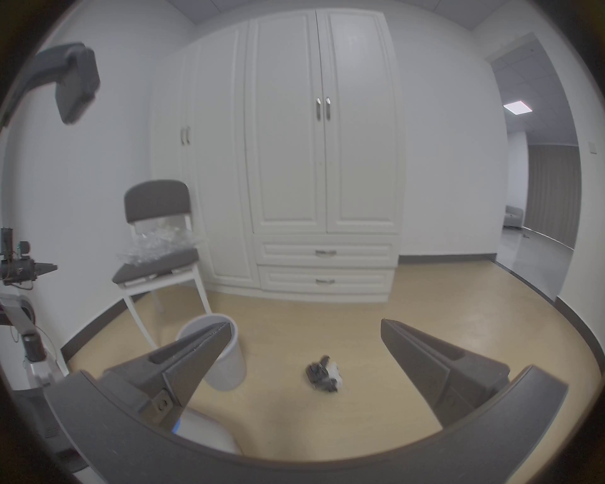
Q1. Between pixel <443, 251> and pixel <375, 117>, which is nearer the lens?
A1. pixel <375, 117>

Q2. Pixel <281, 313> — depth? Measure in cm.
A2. approx. 90.5cm

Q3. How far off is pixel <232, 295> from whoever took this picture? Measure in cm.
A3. approx. 106.4cm

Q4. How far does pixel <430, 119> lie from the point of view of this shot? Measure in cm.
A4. approx. 98.3cm

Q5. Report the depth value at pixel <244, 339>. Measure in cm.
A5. approx. 71.3cm

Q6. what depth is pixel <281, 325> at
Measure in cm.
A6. approx. 80.9cm

